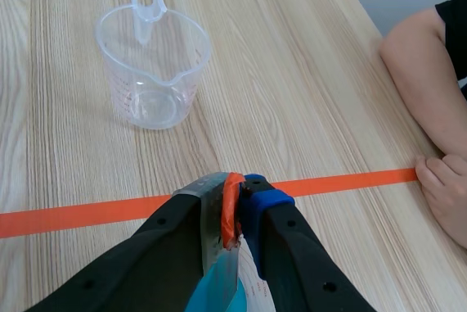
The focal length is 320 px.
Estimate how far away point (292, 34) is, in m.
0.505
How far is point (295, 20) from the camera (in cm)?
53.2
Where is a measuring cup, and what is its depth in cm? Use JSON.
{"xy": [155, 49], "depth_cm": 33.0}
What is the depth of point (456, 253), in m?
0.388
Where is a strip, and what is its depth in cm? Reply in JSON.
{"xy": [66, 217], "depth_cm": 25.6}
